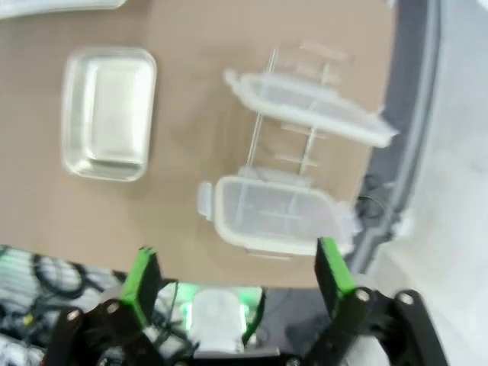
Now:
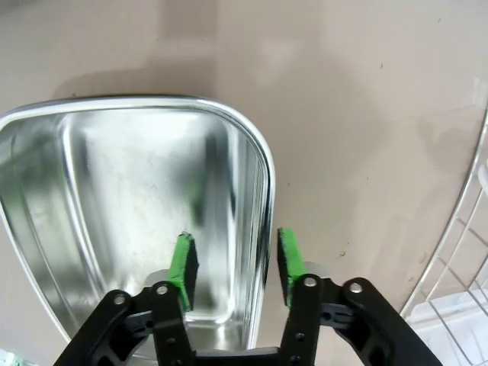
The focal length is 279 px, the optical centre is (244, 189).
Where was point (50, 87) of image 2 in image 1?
[87, 46]
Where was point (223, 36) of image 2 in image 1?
[152, 35]
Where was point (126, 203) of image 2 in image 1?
[107, 95]
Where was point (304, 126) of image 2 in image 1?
[176, 66]
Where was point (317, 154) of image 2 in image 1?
[181, 77]
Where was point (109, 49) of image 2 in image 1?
[113, 36]
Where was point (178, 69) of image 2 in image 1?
[136, 45]
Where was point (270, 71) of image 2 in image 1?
[166, 47]
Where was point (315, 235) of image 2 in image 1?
[181, 114]
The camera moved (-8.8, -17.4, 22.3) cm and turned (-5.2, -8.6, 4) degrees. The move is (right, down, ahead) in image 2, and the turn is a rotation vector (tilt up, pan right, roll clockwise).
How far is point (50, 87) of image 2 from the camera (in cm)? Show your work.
Match in image 1: (87, 46)
Lens distortion: too large to triangulate
Depth by eye ≈ 12.8 cm
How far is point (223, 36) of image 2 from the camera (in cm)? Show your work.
Match in image 1: (152, 35)
Lens distortion: too large to triangulate
Depth by eye ≈ 12.2 cm
